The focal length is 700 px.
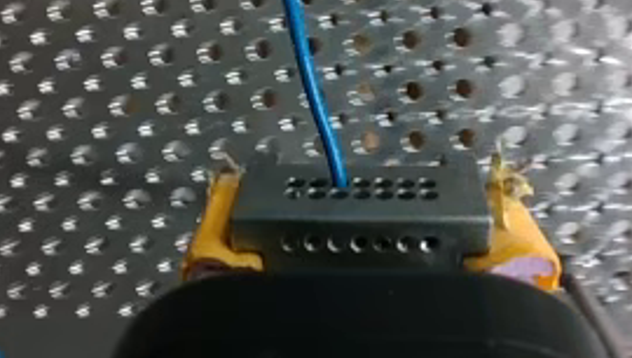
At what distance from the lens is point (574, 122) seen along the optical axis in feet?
0.93

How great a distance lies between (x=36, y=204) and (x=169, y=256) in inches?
2.50

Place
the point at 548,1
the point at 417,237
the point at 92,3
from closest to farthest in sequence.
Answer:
1. the point at 417,237
2. the point at 548,1
3. the point at 92,3

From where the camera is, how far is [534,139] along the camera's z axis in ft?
0.94

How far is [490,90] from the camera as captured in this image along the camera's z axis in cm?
28.6

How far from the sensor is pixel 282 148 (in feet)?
1.00

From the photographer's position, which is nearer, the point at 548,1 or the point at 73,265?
the point at 548,1

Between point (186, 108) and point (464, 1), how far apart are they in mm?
126

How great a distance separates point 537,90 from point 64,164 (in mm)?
206

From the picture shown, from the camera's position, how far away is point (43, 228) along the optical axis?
0.33 metres

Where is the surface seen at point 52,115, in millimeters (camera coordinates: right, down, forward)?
(-114, -28, 316)

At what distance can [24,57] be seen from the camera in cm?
31.2

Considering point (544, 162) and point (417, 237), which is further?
point (544, 162)

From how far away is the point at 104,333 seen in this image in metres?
0.34

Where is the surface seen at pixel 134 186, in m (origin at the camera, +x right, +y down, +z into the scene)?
(-0.079, 0.003, 0.316)

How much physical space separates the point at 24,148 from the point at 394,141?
0.16 meters

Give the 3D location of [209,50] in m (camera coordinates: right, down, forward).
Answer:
(-0.044, -0.054, 0.297)

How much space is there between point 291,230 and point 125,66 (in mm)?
212

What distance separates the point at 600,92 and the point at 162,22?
18.2 cm

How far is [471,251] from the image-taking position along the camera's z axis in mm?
116

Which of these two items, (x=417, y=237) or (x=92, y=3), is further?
(x=92, y=3)

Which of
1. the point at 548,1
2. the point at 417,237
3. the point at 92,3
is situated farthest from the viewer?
the point at 92,3

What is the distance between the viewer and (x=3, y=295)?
0.34 metres
